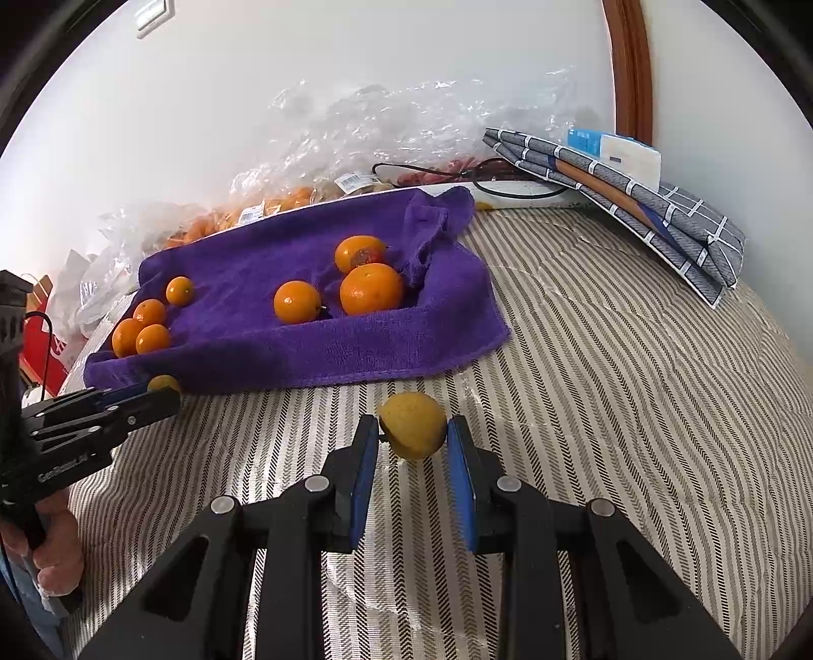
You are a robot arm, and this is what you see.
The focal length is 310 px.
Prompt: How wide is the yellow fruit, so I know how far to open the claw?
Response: 25 mm

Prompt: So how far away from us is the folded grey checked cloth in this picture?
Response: 200 mm

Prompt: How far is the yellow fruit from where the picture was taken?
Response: 117 mm

